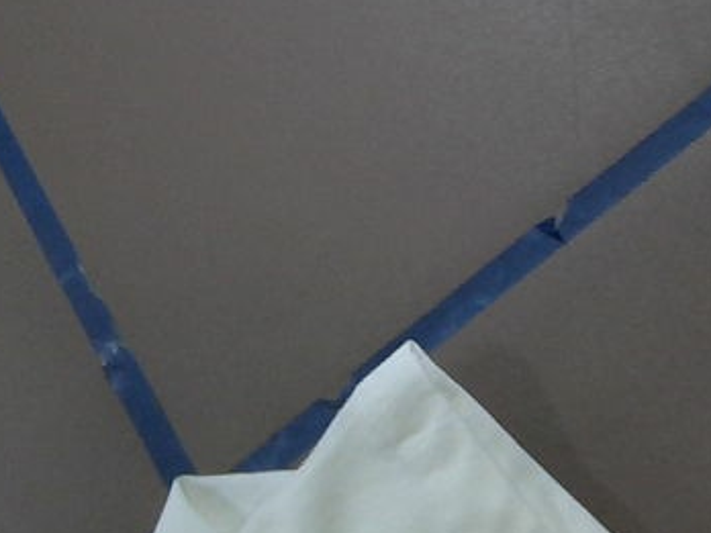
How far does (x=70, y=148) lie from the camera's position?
340mm

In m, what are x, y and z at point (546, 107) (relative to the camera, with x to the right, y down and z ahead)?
(0.057, -0.048, 0.277)

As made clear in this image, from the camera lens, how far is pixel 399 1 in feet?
1.011

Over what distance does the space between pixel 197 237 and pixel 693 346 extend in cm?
15.7

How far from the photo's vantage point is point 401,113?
0.294 meters

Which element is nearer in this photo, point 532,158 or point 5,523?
point 532,158

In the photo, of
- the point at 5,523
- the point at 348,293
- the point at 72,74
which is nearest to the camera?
the point at 348,293

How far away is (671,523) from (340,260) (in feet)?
0.388

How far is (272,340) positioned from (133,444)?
5.1 centimetres

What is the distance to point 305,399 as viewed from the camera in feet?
0.907

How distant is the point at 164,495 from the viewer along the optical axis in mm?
284

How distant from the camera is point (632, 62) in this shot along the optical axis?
0.271m

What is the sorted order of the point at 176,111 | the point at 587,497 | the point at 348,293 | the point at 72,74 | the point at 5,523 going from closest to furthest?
1. the point at 587,497
2. the point at 348,293
3. the point at 5,523
4. the point at 176,111
5. the point at 72,74

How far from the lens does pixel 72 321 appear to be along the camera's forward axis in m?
0.317

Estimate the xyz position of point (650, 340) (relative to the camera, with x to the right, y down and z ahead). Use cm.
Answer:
(7.8, 2.0, 24.6)

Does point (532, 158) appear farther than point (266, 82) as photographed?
No

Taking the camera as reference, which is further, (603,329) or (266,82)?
(266,82)

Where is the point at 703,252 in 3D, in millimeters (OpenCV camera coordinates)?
(94, -3, 248)

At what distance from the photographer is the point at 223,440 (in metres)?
0.282

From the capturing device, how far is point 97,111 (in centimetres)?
34.1

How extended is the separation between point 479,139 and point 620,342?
0.246ft

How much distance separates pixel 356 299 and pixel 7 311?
0.124 metres

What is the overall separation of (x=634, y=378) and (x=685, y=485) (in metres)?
0.029
